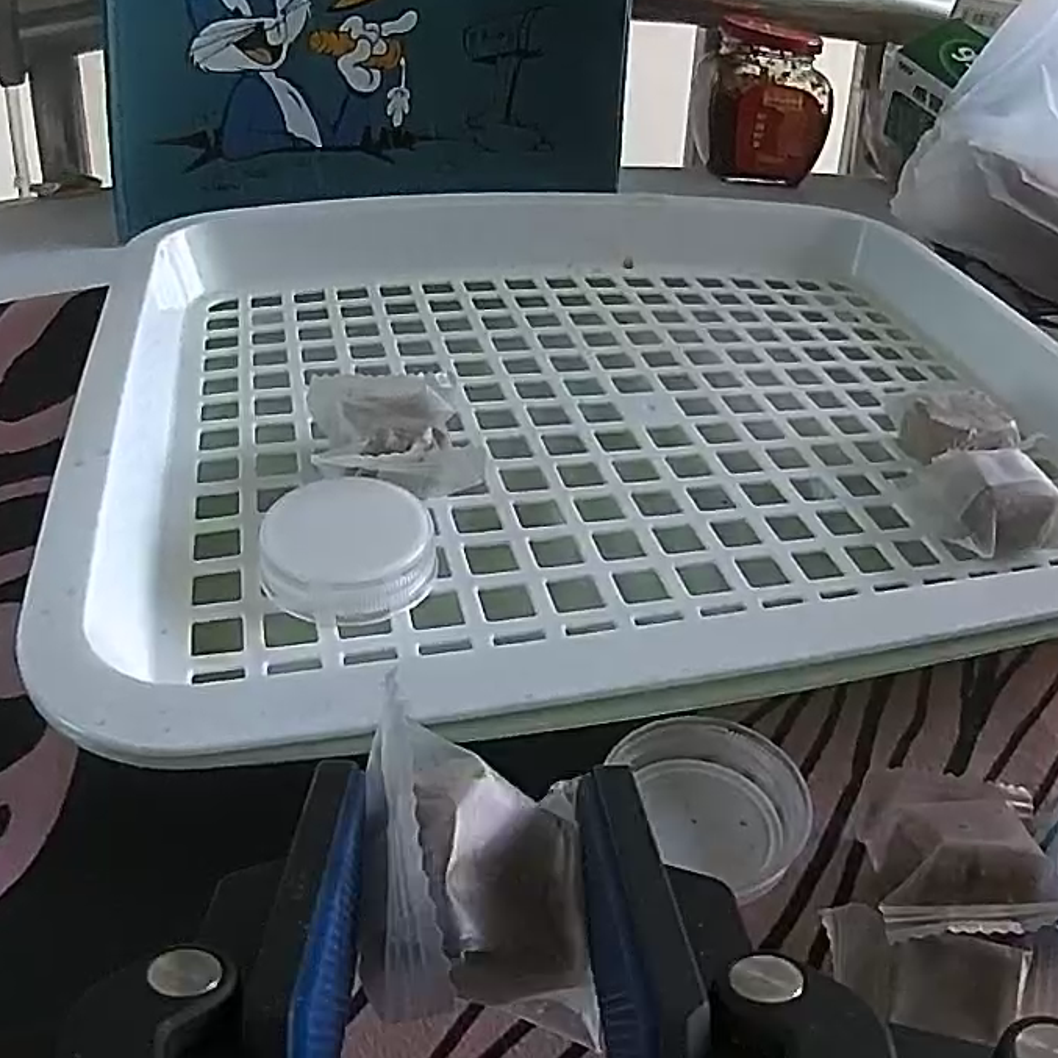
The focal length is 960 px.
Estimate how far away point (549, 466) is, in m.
0.253
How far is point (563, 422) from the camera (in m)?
0.272
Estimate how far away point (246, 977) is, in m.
0.081
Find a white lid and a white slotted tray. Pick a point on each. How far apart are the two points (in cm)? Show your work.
White lid: pixel (343, 543), depth ≈ 20.6 cm
White slotted tray: pixel (697, 521), depth ≈ 23.6 cm
Difference in the image plane ≈ 8.5 cm
Depth difference = 23.6 − 20.6 = 3.0 cm
Straight-line distance = √(difference in the image plane² + depth difference²) = √(8.5² + 3.0²) = 9.0 cm
